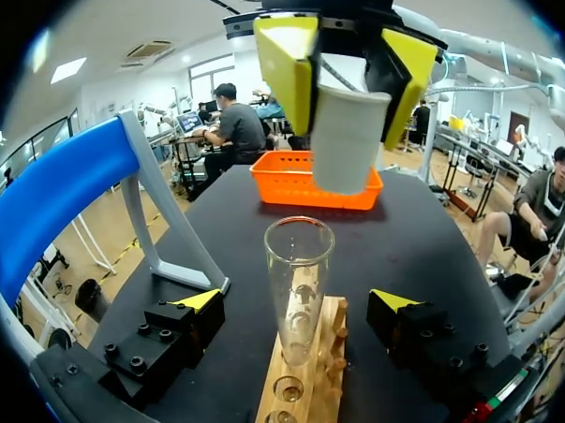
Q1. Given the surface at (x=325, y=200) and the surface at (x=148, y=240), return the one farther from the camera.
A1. surface at (x=325, y=200)

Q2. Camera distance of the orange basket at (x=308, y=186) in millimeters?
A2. 418

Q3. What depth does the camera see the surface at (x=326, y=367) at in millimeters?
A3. 160

